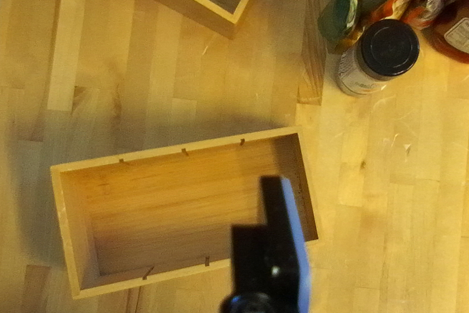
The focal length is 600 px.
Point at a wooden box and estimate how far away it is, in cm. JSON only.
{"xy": [152, 204], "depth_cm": 67.0}
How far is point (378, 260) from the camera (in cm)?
67.3
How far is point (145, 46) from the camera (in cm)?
69.2
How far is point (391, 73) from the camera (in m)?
0.562
